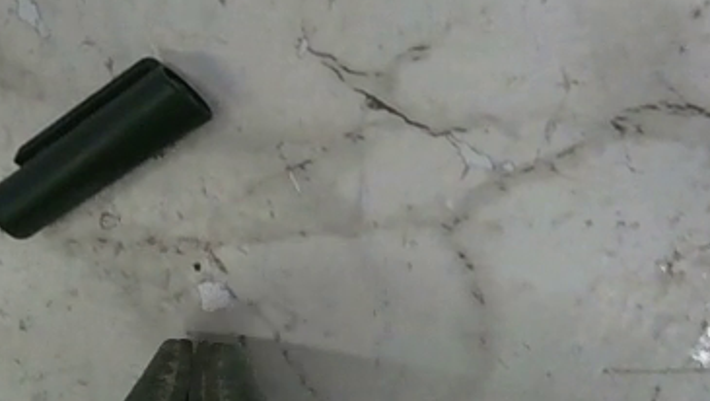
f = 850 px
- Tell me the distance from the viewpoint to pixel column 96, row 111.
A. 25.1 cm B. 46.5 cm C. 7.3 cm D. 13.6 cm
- D
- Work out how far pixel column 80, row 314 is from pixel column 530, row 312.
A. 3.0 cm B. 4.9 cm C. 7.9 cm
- C
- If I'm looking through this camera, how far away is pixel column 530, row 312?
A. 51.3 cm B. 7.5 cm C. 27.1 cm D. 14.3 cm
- D
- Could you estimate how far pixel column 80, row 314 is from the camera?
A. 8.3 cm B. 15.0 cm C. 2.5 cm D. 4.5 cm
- B
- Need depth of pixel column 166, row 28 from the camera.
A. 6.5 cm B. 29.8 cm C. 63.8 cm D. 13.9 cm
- D
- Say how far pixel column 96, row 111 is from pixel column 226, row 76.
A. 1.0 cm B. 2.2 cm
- B
